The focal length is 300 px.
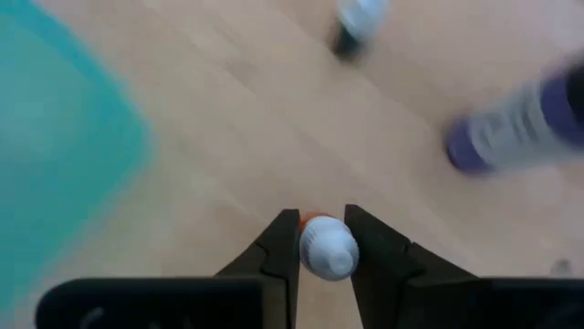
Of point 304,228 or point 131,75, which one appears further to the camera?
point 131,75

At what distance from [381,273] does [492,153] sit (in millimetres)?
98

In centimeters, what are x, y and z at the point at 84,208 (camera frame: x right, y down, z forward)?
(-9.9, 2.0, 14.0)

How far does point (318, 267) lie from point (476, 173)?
0.115 meters

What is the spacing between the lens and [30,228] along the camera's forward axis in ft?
0.448

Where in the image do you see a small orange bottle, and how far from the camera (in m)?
(325, 246), 0.077 m

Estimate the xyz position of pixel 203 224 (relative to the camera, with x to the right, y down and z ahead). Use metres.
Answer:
(-0.043, 0.028, 0.142)

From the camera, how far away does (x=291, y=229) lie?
0.268ft

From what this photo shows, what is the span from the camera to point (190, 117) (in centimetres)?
15.1

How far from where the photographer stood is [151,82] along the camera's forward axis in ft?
0.500

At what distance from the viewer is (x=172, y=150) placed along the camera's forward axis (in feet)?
0.483

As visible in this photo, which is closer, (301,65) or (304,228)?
(304,228)

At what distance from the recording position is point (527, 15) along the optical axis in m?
0.175

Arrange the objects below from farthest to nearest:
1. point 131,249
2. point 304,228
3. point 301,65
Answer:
point 301,65
point 131,249
point 304,228

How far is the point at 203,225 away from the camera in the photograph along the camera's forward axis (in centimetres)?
14.2

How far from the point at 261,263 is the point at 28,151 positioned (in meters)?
0.148

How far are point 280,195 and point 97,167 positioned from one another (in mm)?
91

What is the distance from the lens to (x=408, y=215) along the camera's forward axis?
149 millimetres

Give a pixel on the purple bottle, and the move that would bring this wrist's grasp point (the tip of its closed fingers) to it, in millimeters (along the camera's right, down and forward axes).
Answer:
(520,128), offset (80, -33, 6)
